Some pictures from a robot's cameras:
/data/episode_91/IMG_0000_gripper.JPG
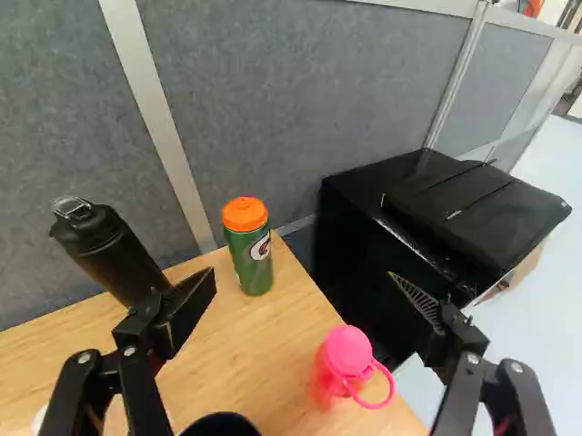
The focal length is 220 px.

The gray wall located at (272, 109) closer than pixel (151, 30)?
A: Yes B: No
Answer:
B
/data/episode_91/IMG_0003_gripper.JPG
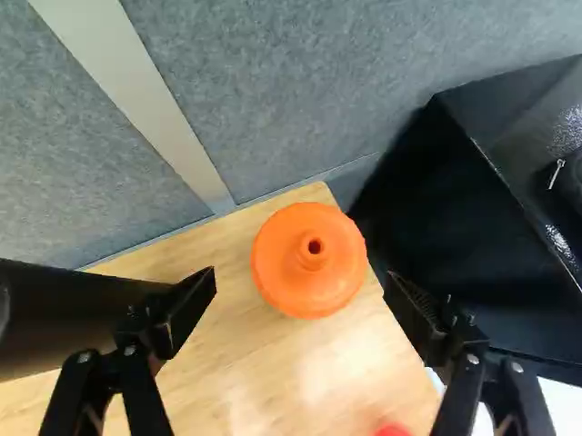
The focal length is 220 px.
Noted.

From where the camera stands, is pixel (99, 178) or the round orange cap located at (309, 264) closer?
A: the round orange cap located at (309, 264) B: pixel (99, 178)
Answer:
A
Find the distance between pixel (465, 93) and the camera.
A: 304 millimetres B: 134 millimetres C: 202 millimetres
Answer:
A
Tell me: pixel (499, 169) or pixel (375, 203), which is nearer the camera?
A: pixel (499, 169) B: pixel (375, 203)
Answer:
A
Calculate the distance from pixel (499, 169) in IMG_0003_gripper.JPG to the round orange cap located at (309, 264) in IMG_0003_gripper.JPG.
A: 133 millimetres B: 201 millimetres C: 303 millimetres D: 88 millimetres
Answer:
C
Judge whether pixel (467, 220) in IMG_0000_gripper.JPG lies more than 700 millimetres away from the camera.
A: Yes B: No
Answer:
B
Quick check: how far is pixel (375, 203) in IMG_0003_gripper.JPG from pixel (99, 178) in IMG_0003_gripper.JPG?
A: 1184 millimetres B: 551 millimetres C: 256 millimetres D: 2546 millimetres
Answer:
B
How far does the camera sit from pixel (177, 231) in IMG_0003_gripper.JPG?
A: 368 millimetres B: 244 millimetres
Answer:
A
